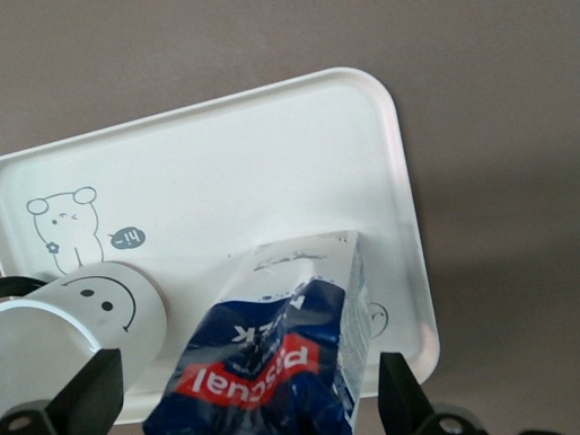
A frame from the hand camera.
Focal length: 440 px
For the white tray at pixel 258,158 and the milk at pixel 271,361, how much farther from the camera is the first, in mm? 148 mm.
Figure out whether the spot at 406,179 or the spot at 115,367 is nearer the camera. The spot at 115,367.
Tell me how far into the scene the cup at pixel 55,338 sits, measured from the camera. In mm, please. 317 mm.
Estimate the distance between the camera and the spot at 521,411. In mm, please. 304 mm.
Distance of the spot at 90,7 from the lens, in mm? 292 mm.
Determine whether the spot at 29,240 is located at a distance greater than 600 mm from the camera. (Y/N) N.
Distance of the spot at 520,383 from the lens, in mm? 300 mm.
